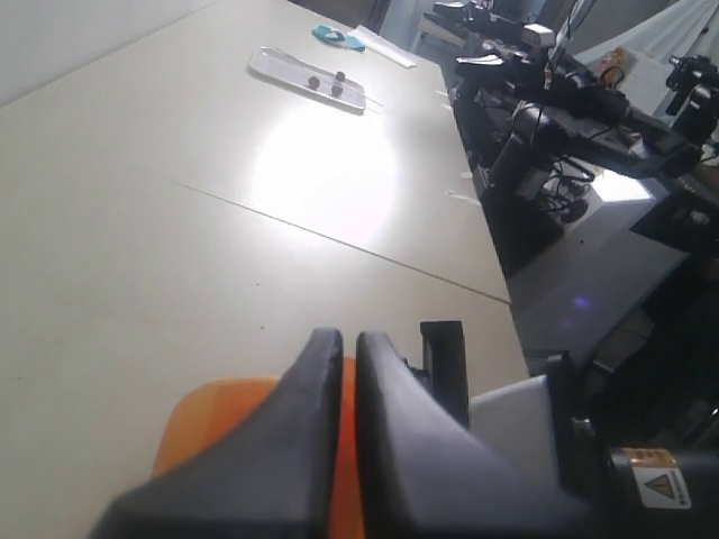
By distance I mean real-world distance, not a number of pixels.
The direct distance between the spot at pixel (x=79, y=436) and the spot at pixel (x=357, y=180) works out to 66.5 cm.
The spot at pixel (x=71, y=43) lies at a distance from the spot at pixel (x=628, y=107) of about 100.3 cm.
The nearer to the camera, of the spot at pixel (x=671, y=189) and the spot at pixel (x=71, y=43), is the spot at pixel (x=71, y=43).
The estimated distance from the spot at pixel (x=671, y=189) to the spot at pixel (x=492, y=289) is 72.2 cm.
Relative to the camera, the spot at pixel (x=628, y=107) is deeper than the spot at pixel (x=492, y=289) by 22.8 cm.
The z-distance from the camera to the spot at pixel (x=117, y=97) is 90.2 cm.
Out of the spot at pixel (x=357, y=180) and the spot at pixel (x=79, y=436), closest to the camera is the spot at pixel (x=79, y=436).
